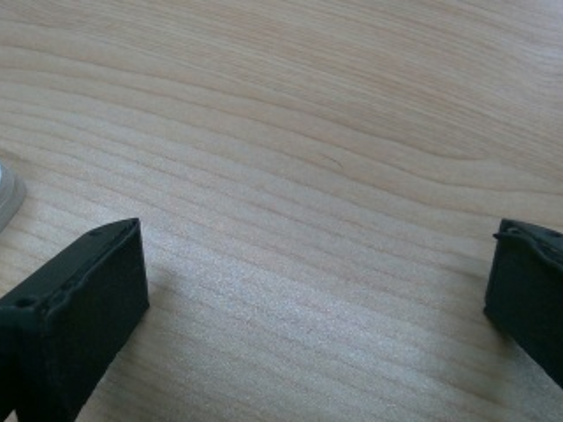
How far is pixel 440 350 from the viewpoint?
0.304ft

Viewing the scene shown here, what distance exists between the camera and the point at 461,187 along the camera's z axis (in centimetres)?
11.3

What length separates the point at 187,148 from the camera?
0.120 metres

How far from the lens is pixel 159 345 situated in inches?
3.69

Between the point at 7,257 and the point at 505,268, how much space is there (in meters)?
0.124

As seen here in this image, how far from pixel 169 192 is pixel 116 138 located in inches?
1.11

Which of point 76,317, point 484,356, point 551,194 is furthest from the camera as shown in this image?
point 551,194

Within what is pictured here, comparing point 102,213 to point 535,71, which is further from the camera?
point 535,71

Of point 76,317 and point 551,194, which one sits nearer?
point 76,317

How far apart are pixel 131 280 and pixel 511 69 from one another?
0.142 meters

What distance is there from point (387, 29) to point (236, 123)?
72mm

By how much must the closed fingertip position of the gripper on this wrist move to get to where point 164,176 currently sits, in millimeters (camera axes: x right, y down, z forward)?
(-45, -17, 3)

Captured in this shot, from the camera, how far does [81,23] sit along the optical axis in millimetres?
148

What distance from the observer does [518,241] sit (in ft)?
0.246

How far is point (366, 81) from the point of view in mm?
133

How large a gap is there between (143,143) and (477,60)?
121mm

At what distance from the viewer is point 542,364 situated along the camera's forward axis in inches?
2.79

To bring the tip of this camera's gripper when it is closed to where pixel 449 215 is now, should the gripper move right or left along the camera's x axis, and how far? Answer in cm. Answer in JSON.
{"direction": "right", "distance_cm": 3.9}

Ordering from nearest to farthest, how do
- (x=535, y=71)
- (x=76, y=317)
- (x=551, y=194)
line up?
1. (x=76, y=317)
2. (x=551, y=194)
3. (x=535, y=71)

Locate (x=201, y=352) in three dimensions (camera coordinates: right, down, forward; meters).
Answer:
(-0.019, 0.034, 0.093)

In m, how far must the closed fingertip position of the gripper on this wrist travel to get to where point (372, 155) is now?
0.031

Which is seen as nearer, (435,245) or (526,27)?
(435,245)

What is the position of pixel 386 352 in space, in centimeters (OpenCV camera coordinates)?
(2.5, 3.4, 9.3)

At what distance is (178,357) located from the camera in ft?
0.303

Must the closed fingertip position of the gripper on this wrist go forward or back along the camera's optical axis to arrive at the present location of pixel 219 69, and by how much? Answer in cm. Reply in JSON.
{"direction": "forward", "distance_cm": 2.4}

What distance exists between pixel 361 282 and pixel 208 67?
92mm

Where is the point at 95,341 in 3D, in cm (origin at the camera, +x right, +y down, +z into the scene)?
(-3.2, 2.3, 6.6)
